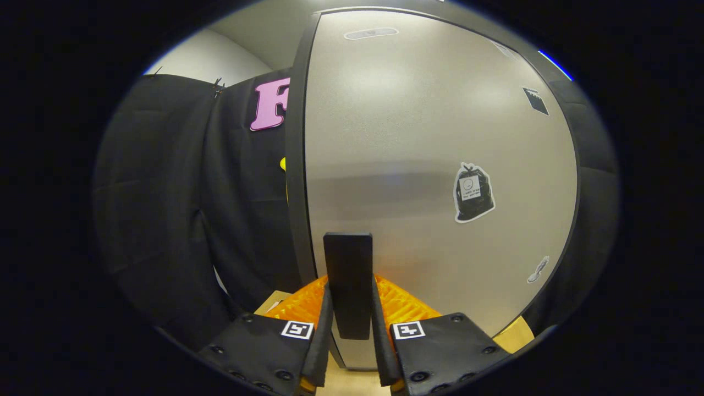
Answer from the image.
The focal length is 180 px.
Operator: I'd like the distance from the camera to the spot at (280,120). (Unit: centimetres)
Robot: I'd estimate 74 cm.
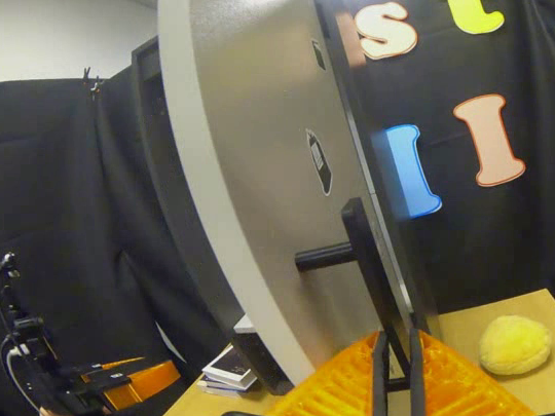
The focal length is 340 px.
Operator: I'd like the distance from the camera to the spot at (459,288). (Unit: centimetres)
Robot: I'd estimate 89 cm.
